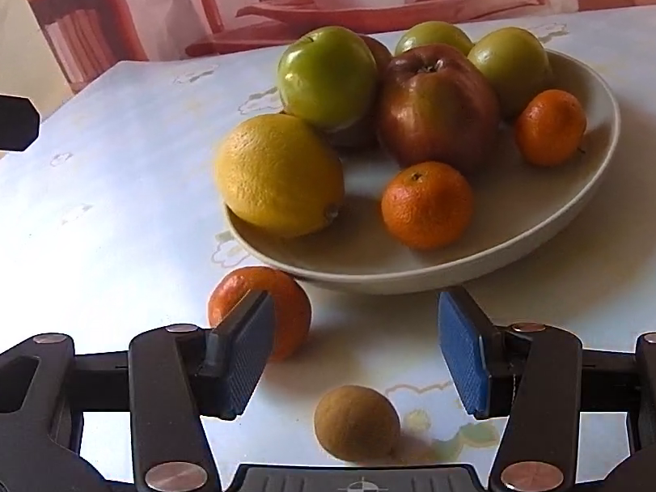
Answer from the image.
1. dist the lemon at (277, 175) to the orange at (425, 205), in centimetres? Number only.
6.5
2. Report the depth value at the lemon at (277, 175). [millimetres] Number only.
257
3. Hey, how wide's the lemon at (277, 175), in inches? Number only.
2.0
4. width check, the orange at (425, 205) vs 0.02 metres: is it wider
yes
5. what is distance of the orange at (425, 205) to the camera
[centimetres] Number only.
23.6
